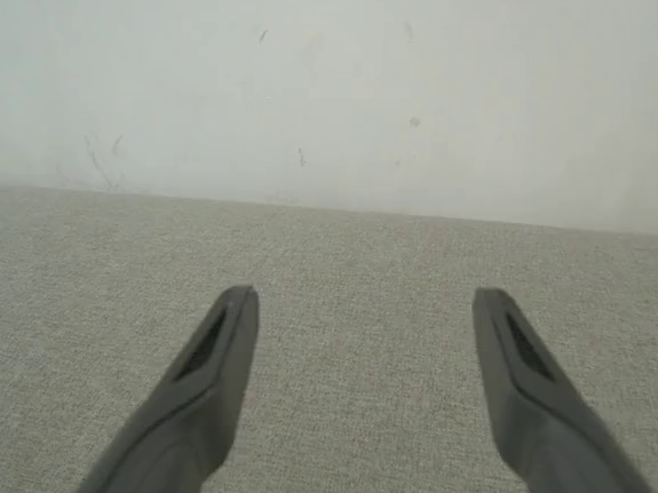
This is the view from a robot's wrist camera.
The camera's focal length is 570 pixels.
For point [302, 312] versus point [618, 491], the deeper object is point [302, 312].
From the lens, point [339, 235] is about 448 millimeters away.
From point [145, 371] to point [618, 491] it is 283 millimeters.
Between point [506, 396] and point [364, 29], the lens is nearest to point [506, 396].
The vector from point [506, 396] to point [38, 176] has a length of 780 millimeters.
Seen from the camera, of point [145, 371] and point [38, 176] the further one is point [38, 176].
